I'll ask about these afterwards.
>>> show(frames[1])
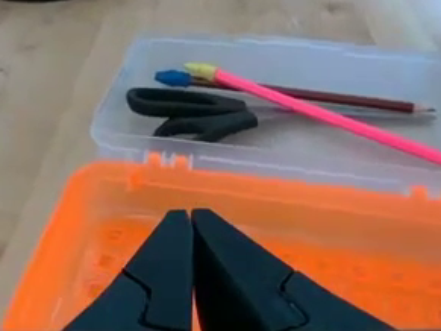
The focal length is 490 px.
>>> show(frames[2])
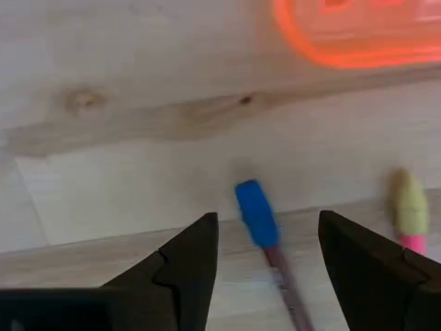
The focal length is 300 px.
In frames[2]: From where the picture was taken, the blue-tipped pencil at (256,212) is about 11.3 cm away.
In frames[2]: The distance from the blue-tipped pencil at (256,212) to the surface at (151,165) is 4.3 cm.
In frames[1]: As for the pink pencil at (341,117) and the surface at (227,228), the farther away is the pink pencil at (341,117).
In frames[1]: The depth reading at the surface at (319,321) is 6.4 cm.
